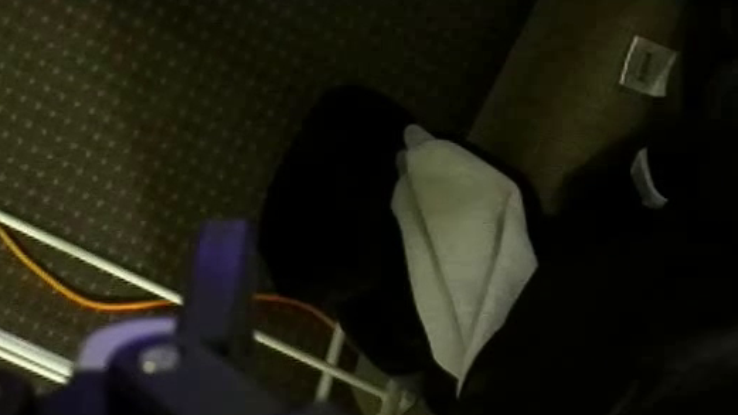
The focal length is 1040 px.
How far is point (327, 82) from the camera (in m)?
1.349
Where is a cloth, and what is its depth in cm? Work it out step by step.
Position in the image: (458, 207)
Edge pixels: (407, 260), (525, 232)
Size in the image = √((525 − 407)² + (260 − 232)²) = 121 px
True size ≈ 9.4 cm
Depth = focal length × true size / size in the image = 1040 × 9.4 / 121 = 80.8 cm
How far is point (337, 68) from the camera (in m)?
1.350
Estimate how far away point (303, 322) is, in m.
1.364
